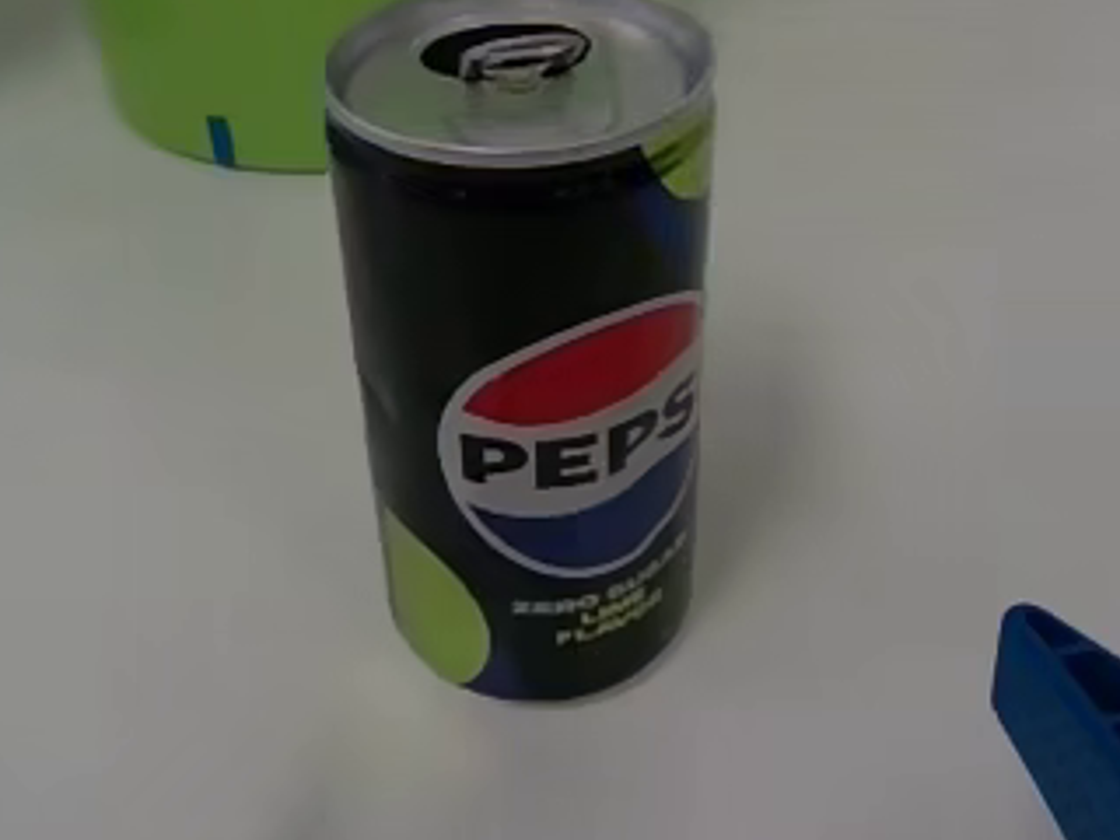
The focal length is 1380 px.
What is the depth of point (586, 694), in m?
0.221
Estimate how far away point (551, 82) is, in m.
0.181
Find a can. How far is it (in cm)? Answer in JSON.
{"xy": [526, 218], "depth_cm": 16.6}
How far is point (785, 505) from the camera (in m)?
0.254
